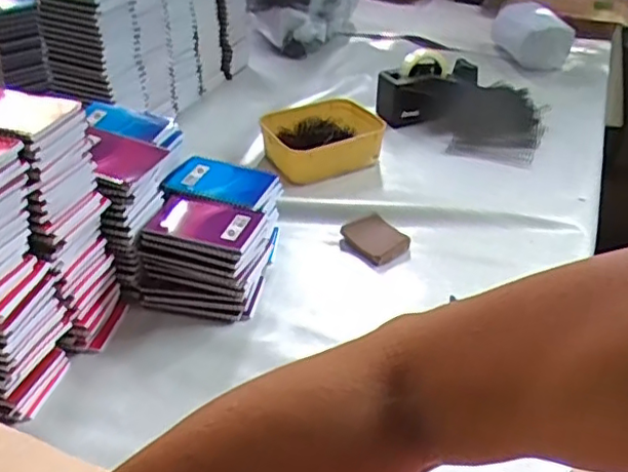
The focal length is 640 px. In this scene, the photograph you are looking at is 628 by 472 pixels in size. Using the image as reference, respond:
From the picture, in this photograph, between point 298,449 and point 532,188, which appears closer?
point 298,449

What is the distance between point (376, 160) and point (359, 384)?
0.965 m

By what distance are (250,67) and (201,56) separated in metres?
0.166

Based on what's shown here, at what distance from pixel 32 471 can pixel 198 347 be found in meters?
0.442

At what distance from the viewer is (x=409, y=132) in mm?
1263

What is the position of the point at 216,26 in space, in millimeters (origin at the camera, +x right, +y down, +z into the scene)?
(-211, -453, 1372)

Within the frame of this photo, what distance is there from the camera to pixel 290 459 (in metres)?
0.196

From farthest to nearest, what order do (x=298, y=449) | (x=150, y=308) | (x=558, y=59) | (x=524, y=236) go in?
(x=558, y=59) > (x=524, y=236) > (x=150, y=308) > (x=298, y=449)

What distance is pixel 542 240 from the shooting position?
0.958 metres

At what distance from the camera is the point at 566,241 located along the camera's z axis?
96.2cm

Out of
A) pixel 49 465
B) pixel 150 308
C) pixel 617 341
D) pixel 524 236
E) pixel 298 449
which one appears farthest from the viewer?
pixel 524 236

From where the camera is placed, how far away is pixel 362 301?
844 mm

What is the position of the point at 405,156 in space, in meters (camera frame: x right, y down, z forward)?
(0.167, -0.145, 1.157)

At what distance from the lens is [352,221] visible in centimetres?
97.0

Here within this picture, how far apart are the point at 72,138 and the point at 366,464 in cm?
56.2

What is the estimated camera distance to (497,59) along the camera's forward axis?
1.575 meters

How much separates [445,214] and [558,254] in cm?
17.8

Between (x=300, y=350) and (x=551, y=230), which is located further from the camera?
(x=551, y=230)

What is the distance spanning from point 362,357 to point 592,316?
7.9 cm

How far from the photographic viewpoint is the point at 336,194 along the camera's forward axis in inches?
41.58

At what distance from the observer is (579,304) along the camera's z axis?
0.187 metres

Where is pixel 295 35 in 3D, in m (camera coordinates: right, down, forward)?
(-0.047, -0.499, 1.581)

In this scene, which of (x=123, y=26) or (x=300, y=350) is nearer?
(x=300, y=350)
